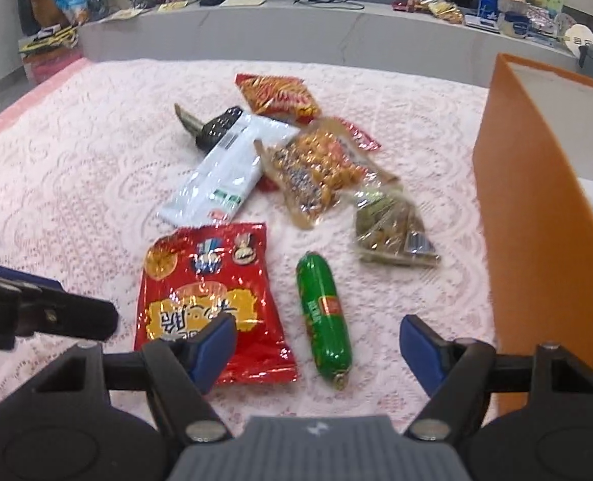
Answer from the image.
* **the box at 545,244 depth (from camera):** 16 centimetres
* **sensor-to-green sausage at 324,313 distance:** 21 centimetres
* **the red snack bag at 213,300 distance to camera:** 21 centimetres
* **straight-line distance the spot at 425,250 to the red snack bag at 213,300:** 14 centimetres
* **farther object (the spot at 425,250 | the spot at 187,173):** the spot at 187,173
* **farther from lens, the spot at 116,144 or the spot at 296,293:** the spot at 116,144
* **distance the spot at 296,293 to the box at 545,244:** 15 centimetres
